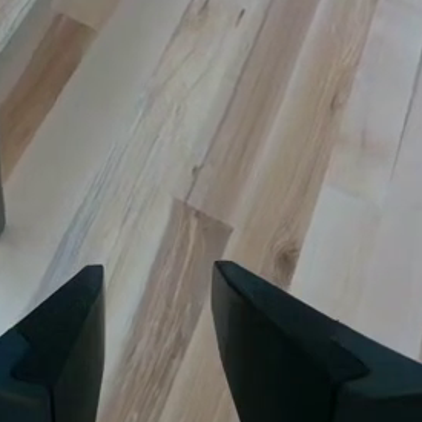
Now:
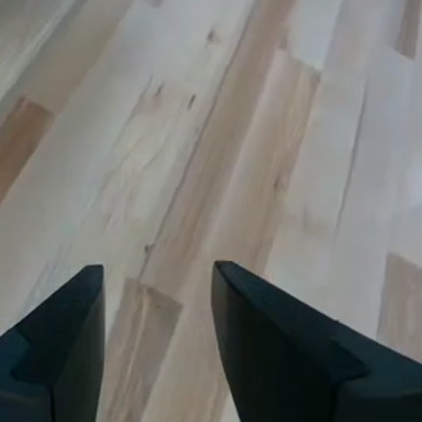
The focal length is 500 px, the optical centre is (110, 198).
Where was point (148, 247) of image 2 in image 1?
[195, 169]
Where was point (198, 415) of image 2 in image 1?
hidden
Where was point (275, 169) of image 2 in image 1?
[331, 87]
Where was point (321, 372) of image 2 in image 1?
on the gripper
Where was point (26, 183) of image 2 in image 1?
[68, 104]
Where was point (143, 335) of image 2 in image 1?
[192, 258]
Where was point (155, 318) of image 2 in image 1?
[204, 241]
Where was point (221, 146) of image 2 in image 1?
[273, 63]
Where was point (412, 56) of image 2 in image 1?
out of view
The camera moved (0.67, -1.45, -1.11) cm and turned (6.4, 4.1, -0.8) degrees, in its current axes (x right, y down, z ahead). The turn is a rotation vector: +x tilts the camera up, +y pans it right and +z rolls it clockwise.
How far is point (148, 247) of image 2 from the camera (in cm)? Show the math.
Same point in image 1: (195, 169)
Lens distortion: small
Without the rotation = (195, 169) rotated by (-6.4, -4.1, 0.8) degrees = (159, 226)
Shift in y = 226 − 247 = -21 px
Pixels from centre = 226 − 198 = 28 px
Depth = (focal length × move down − pixels from centre × move ahead) / shift = (500 × (-1.45) − 28 × (-1.11)) / (-21) = (-725 − (-31.08)) / (-21) = -693.92 / (-21) = 33.0 cm
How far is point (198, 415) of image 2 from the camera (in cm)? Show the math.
Same point in image 1: hidden, so can't triangulate
Estimated depth ≈ 28.6 cm
